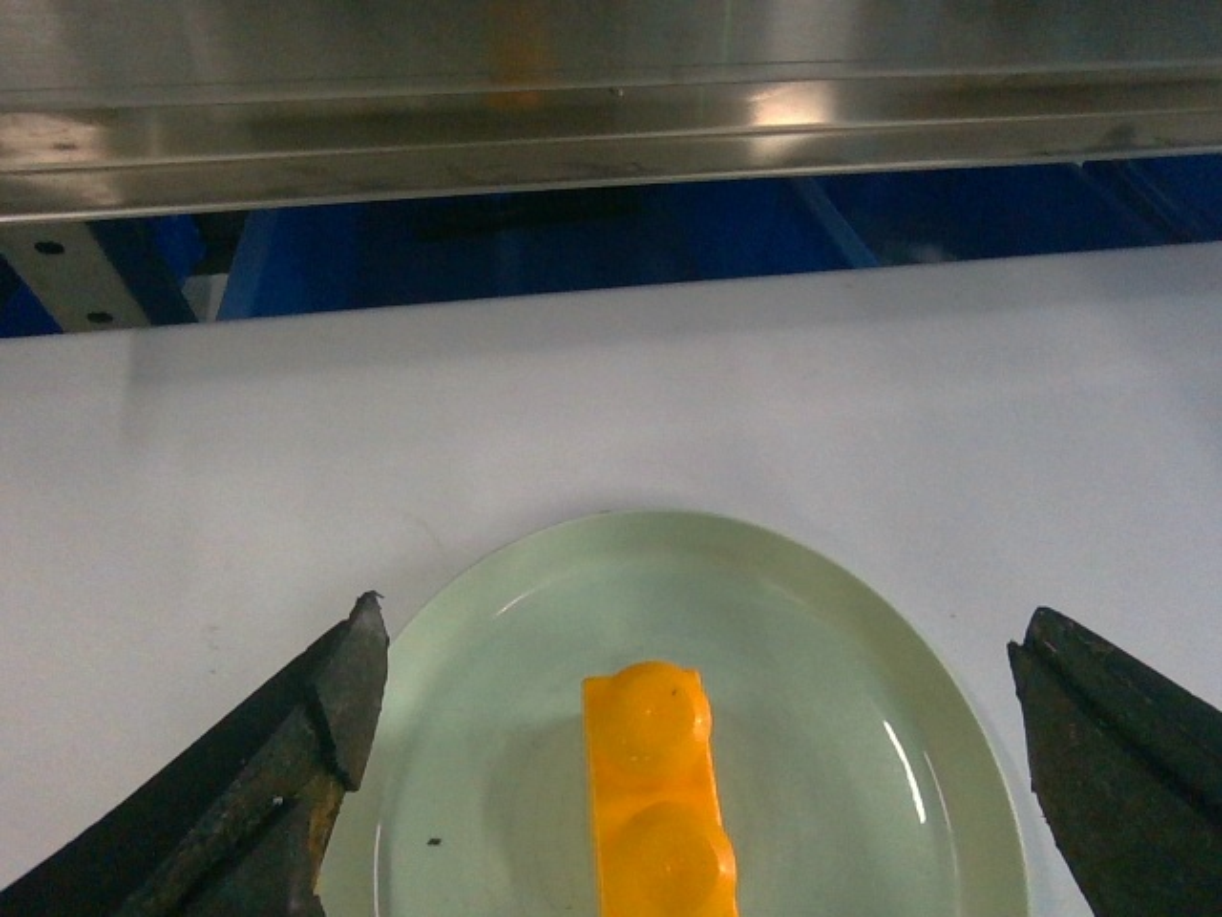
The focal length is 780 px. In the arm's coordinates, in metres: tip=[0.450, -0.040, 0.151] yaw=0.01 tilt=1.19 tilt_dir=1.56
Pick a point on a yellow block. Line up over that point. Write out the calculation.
Yellow block: pixel (659, 791)
Going straight down, the gripper lands at: (665, 813)
Offset right in the image ≈ -0.001 m
Offset up in the image ≈ 0.004 m
Image right, in the arm's axes = (cos(yaw), sin(yaw)) = (cos(0.01), sin(0.01)) = (1.000, 0.010)
Image up, in the arm's axes = (-sin(yaw), cos(yaw)) = (-0.010, 1.000)
Move = offset right × image right + offset up × image up = -0.001 × (1.000, 0.010) + 0.004 × (-0.010, 1.000) = (-0.001, 0.004) m
Target = tip + move = (0.450, -0.040) + (-0.001, 0.004) = (0.449, -0.036) m
Length of the move = √((-0.001)² + 0.004²) = 0.004 m
Lined up already (within 0.02 m)? 0.004 < 0.02, so yes
